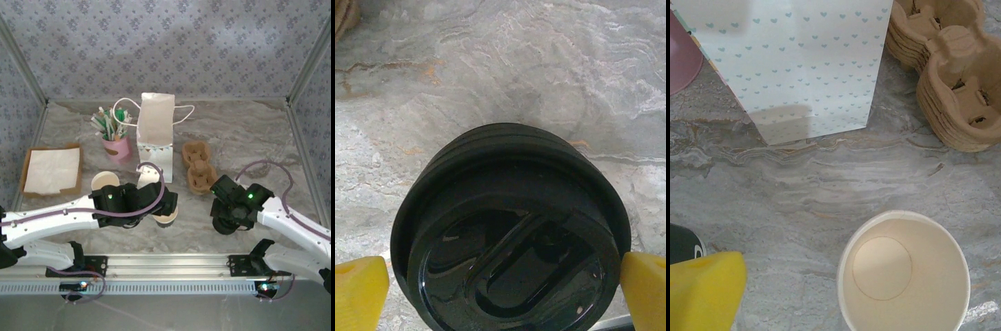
<question>How far left or right, up or down, and forward or back must the fingertips move to reach the paper bag at x=796, y=62?</question>
<answer>Go 5.7 cm to the left, 5.6 cm up and 12.7 cm forward.</answer>
<question>In the wrist view, how should the gripper be shifted to sit in line with the takeout coffee cup at x=904, y=275?</question>
<answer>Slide 2.6 cm to the right and 14.9 cm down.</answer>
<question>how much further forward from the gripper tips to the takeout coffee cup at x=904, y=275</question>
<answer>13.2 cm or so.</answer>
